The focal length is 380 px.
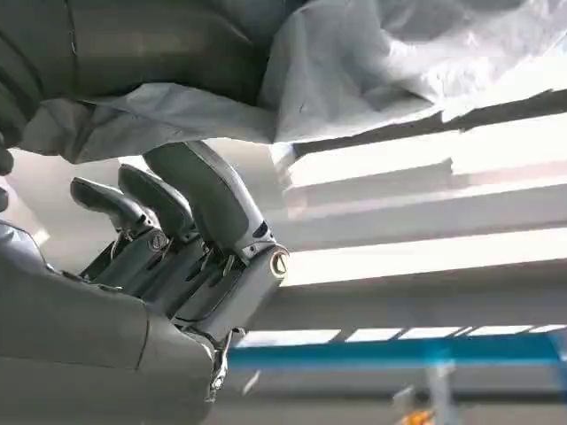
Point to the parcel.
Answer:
(387, 62)

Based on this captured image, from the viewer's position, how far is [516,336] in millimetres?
1514

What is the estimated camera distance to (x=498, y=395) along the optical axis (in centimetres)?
188.1

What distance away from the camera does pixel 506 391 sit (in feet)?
6.157

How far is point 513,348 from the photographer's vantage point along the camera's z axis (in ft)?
5.052
